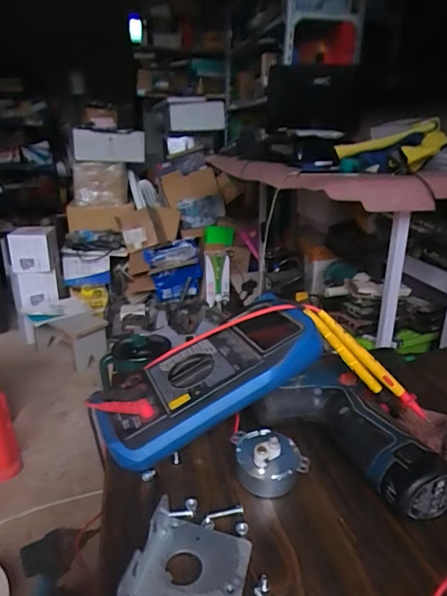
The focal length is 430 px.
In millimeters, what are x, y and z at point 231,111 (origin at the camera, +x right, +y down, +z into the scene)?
(47, -1118, 2596)

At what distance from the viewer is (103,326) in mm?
1947

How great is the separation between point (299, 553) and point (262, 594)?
4.2 cm

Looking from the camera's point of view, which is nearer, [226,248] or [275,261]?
[275,261]

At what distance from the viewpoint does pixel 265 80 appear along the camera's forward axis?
2.16 metres

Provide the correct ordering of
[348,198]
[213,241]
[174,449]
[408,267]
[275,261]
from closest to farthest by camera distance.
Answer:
1. [174,449]
2. [348,198]
3. [408,267]
4. [275,261]
5. [213,241]

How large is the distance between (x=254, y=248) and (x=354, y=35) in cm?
107.5

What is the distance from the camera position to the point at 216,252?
216.5 centimetres

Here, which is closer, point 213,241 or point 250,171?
point 250,171

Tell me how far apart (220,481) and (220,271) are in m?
1.80

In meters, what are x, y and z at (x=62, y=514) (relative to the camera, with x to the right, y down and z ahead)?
(-0.453, 0.613, 1.227)

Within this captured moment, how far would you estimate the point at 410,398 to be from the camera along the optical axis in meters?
0.37

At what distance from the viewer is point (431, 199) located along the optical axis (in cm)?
104.0

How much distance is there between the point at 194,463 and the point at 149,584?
109mm

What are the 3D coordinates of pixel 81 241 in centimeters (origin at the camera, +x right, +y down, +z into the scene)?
(-77.9, -31.2, 239.0)

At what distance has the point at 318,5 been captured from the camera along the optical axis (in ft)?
6.40

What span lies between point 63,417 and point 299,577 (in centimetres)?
156.4

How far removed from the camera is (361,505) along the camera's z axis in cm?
32.4

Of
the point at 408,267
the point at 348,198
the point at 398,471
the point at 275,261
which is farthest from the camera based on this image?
the point at 275,261

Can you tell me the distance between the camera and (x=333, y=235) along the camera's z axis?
1753mm

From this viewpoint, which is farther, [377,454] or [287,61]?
[287,61]

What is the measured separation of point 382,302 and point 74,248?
1744mm

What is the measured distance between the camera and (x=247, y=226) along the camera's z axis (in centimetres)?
221.4
